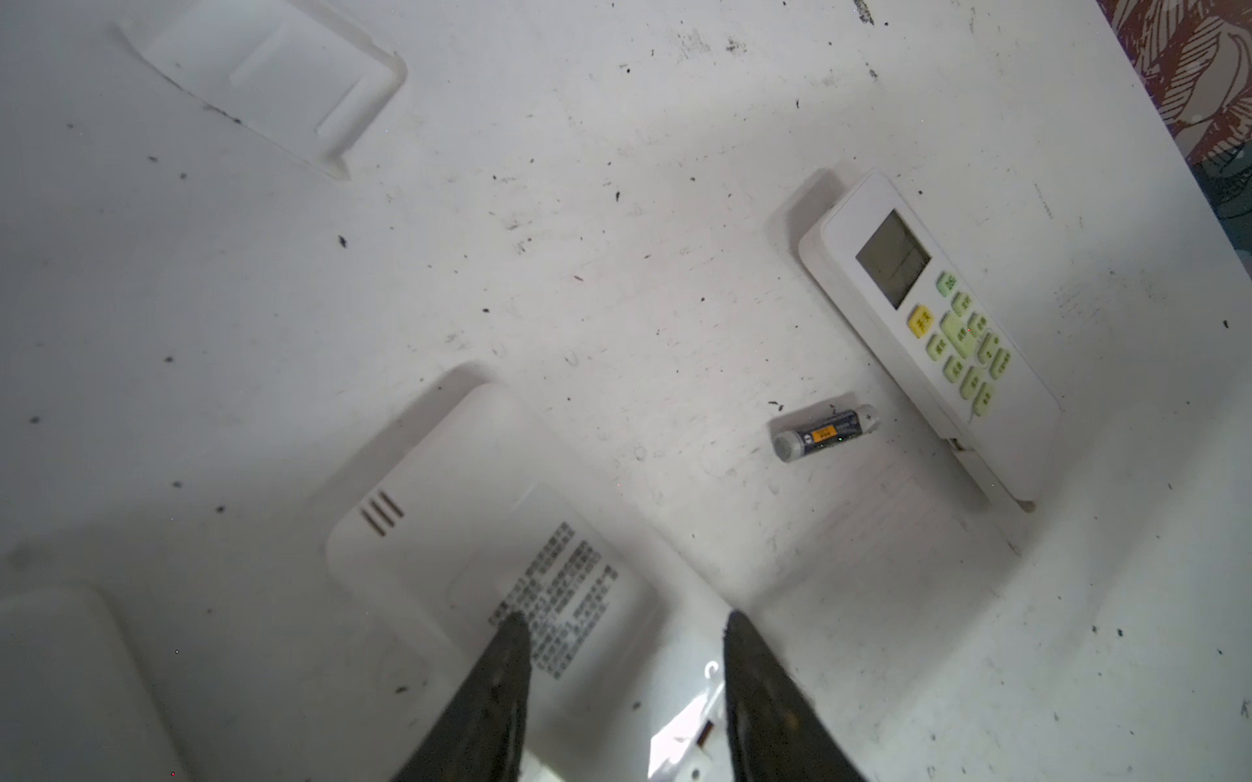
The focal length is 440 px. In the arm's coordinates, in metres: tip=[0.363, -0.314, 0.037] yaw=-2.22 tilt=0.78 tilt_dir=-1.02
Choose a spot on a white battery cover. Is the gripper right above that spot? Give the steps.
White battery cover: pixel (271, 73)
Going straight down, the gripper lands at: (603, 623)
Offset right in the image ≈ -0.091 m
Offset up in the image ≈ 0.129 m
Image right, in the arm's axes = (cos(yaw), sin(yaw)) = (cos(-2.22), sin(-2.22)) = (-0.605, -0.797)
Image up, in the arm's axes = (-sin(yaw), cos(yaw)) = (0.797, -0.605)
Move = offset right × image right + offset up × image up = -0.091 × (-0.605, -0.797) + 0.129 × (0.797, -0.605) = (0.158, -0.006) m
Target = tip + move = (0.363, -0.314) + (0.158, -0.006) = (0.521, -0.320) m
Length of the move = √(0.158² + (-0.006)²) = 0.158 m
Lined up (within 0.02 m)? 0.158 ≥ 0.02, so no
